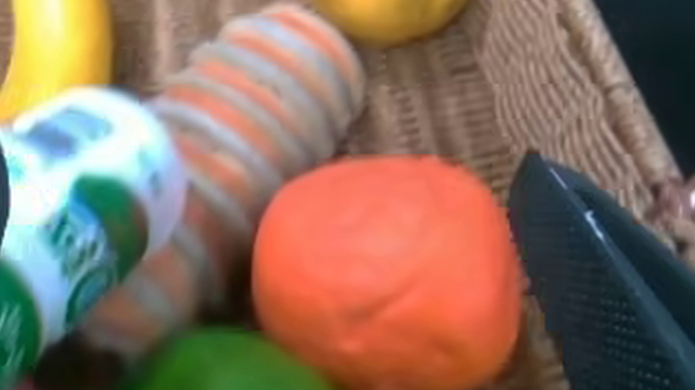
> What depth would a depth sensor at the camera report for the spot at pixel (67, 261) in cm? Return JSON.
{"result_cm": 14.4}
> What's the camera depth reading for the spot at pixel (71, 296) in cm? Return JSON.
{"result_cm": 14.8}
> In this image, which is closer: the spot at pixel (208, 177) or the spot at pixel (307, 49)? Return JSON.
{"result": "spot at pixel (208, 177)"}
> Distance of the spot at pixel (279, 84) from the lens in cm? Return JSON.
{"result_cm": 24.8}
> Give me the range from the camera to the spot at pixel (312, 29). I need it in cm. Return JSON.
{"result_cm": 26.6}
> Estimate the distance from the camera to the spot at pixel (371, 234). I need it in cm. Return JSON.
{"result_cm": 19.1}
